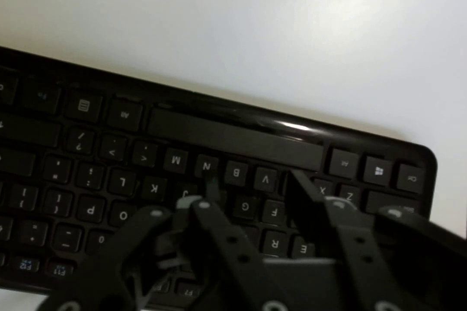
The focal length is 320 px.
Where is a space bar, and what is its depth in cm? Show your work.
Pixel: (191, 130)
Edges: (149, 120), (320, 159)
Size in pixels = √((320 − 149)² + (159 − 120)²) = 175 px
Actual size ≈ 10.9 cm
Depth = focal length × actual size ÷ size in pixels = 320 × 10.9 ÷ 175 = 19.9 cm
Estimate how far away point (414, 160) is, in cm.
21.0
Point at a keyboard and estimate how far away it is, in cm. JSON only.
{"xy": [58, 143], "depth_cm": 18.3}
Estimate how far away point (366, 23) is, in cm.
21.4
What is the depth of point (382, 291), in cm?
7.3
